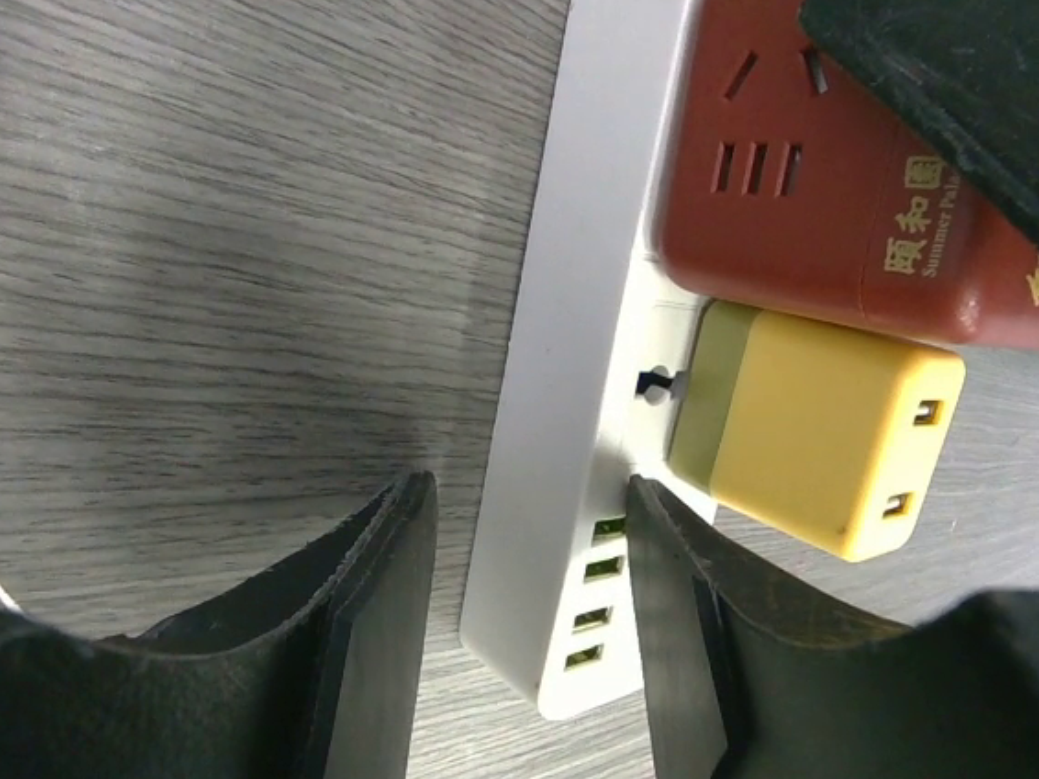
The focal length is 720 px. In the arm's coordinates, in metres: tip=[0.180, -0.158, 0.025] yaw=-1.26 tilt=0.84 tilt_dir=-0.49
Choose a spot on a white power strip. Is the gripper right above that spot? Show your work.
White power strip: at (547, 618)
Where the gripper would land: (527, 494)
Offset right in the image ≈ -0.002 m
Offset up in the image ≈ -0.025 m
Image right, in the arm's axes = (cos(yaw), sin(yaw)) = (cos(-1.26), sin(-1.26)) = (0.306, -0.952)
Image up, in the arm's axes = (-sin(yaw), cos(yaw)) = (0.952, 0.306)
Move = offset right * image right + offset up * image up = -0.002 * (0.306, -0.952) + (-0.025) * (0.952, 0.306) = (-0.024, -0.006) m
Goal = tip + move = (0.180, -0.158) + (-0.024, -0.006) = (0.156, -0.164) m
Distance to move = sqrt((-0.024)^2 + (-0.006)^2) = 0.025 m
Lined up (within 0.02 m)? 0.025 >= 0.02, so no
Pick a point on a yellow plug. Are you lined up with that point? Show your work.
Yellow plug: at (812, 425)
Where the gripper would land: (527, 494)
Offset right in the image ≈ 0.031 m
Offset up in the image ≈ 0.021 m
Image right, in the arm's axes = (cos(yaw), sin(yaw)) = (cos(-1.26), sin(-1.26)) = (0.306, -0.952)
Image up, in the arm's axes = (-sin(yaw), cos(yaw)) = (0.952, 0.306)
Move = offset right * image right + offset up * image up = 0.031 * (0.306, -0.952) + 0.021 * (0.952, 0.306) = (0.029, -0.023) m
Goal = tip + move = (0.180, -0.158) + (0.029, -0.023) = (0.209, -0.181) m
Distance to move = sqrt(0.029^2 + (-0.023)^2) = 0.037 m
Lined up (within 0.02 m)? 0.037 >= 0.02, so no
